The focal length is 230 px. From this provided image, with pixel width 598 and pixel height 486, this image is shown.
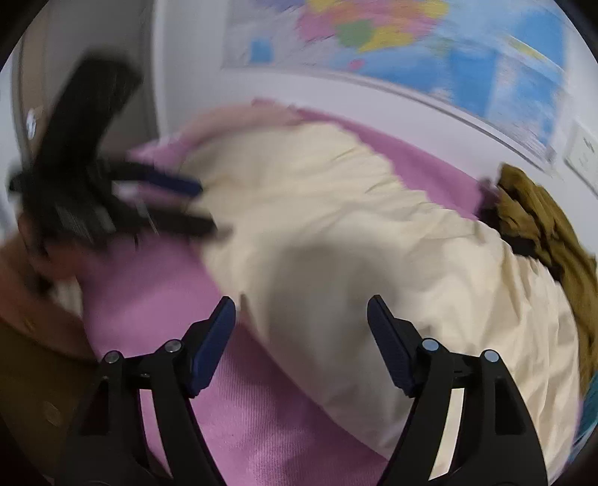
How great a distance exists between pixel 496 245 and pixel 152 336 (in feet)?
1.135

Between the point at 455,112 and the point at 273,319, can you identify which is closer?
the point at 273,319

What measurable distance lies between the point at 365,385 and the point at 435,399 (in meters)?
0.067

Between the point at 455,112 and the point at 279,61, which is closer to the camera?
the point at 455,112

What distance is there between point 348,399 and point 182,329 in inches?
4.95

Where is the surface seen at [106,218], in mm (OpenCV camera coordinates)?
(-112, -16, 98)

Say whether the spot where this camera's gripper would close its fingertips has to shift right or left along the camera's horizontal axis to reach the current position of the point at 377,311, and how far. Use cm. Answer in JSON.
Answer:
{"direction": "right", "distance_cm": 3.5}

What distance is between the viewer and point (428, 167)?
0.364 meters

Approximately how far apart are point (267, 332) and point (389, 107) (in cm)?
46.6

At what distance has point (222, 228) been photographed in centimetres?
19.6

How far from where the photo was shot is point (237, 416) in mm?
122

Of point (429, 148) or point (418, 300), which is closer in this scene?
point (418, 300)

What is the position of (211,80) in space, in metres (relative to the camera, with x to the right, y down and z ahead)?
(-0.346, -0.651, 0.681)

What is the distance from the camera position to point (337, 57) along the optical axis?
0.378m

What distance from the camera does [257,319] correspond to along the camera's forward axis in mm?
158

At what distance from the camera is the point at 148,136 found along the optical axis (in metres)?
1.030

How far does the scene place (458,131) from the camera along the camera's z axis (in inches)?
12.50

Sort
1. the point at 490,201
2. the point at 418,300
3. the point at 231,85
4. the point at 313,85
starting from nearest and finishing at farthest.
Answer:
the point at 418,300, the point at 490,201, the point at 313,85, the point at 231,85

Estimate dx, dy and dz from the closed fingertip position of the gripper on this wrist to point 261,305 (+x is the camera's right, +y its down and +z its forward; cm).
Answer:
(-2.8, 0.6, 3.0)

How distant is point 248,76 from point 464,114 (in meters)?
0.615

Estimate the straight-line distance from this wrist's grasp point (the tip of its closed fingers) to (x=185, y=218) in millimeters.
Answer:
101

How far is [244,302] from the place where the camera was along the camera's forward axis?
166 millimetres

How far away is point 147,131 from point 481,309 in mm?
1538

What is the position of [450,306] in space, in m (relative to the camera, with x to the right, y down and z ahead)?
(0.110, 0.044, 0.137)

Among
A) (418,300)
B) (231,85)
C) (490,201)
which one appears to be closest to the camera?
(418,300)

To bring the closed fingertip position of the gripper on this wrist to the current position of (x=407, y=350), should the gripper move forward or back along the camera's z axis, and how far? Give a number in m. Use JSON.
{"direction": "back", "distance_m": 0.059}

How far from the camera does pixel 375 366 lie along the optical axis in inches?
4.26
